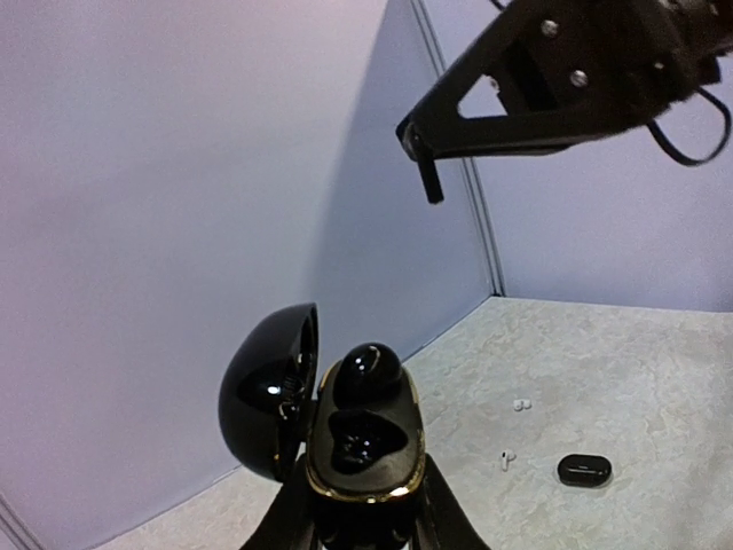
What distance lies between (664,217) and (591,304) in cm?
24.8

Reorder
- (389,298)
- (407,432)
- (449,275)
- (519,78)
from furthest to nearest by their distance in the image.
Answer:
1. (449,275)
2. (389,298)
3. (519,78)
4. (407,432)

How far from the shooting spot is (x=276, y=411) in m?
0.073

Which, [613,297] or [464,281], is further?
[464,281]

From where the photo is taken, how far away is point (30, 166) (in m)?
0.413

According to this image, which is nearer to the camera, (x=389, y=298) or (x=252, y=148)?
(x=252, y=148)

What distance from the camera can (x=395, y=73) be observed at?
2.650 feet

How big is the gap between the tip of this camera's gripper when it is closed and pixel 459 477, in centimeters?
43.5

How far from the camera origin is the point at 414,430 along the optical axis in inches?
2.91

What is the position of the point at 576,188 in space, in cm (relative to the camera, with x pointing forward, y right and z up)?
(74.4, 46.0, 17.6)

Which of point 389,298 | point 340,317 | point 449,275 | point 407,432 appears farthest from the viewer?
point 449,275

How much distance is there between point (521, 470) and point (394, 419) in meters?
0.454

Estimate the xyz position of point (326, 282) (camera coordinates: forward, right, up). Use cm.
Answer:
(71.4, -6.6, -2.3)

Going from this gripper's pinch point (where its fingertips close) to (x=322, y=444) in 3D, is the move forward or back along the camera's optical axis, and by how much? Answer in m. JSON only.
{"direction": "back", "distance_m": 0.023}

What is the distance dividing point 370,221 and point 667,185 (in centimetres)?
60.2

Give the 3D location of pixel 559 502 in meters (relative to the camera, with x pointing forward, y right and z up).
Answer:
(0.350, 0.223, -0.263)

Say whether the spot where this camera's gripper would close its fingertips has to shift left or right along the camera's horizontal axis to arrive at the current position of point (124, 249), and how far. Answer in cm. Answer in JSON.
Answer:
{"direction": "left", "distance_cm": 35.6}

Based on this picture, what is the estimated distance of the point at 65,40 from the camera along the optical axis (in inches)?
16.30

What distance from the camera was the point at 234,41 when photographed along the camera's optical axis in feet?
1.925

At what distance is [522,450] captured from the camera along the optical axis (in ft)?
1.484

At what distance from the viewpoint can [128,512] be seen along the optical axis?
488mm

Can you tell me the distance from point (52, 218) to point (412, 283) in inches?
27.37

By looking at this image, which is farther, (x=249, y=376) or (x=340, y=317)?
(x=340, y=317)

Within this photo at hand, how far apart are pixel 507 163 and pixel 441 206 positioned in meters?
0.195

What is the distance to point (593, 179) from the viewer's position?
2.311 ft

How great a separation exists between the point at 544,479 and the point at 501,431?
0.118 meters

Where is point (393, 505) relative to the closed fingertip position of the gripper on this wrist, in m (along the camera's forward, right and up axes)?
(-0.034, 0.005, 0.012)
